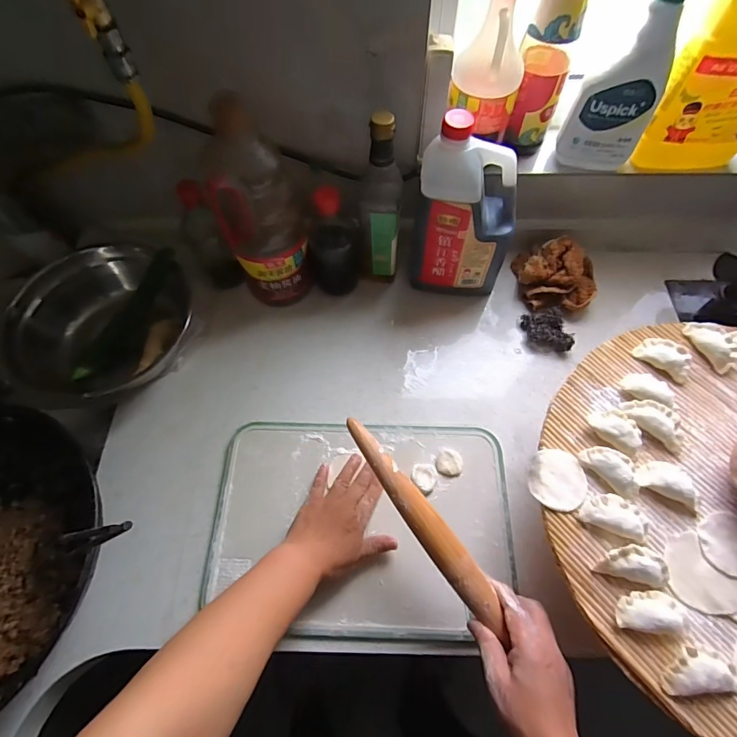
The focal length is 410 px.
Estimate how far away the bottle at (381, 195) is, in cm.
57.8
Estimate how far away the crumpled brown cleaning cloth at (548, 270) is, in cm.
64.4
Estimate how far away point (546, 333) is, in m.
0.606
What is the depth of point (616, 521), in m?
0.388
